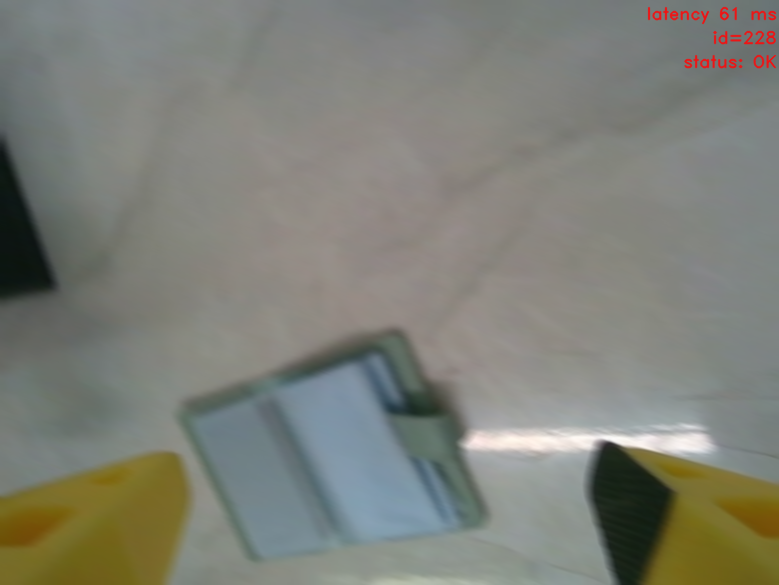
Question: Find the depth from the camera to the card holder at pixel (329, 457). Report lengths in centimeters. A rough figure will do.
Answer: Close to 24 cm.

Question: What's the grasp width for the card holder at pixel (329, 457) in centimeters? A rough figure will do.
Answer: Approximately 10 cm.

